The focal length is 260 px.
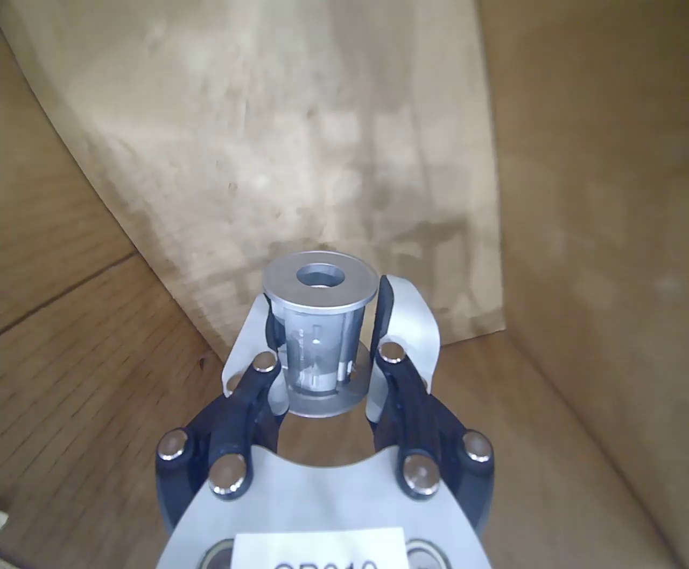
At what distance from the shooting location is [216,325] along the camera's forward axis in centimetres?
19.6

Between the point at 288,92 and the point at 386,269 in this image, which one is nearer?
the point at 288,92

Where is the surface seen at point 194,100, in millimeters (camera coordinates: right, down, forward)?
(-74, -91, 130)

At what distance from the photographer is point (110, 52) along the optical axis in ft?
0.39

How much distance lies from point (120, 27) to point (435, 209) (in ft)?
0.63

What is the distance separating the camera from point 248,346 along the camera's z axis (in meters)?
0.09

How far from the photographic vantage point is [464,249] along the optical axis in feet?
0.56

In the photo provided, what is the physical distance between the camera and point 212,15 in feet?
0.37

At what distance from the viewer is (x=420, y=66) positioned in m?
0.12

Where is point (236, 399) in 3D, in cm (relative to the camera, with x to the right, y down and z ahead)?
(-2.9, 3.5, 7.5)

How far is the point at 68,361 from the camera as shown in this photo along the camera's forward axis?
0.12 metres

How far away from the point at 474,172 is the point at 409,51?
0.07 meters

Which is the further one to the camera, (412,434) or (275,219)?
(275,219)

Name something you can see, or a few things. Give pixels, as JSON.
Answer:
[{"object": "silvery metal spool", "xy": [317, 345]}]

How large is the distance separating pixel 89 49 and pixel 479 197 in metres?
0.23

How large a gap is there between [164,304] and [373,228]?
0.15m

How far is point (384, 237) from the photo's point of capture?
0.17 m

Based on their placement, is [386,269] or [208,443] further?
[386,269]
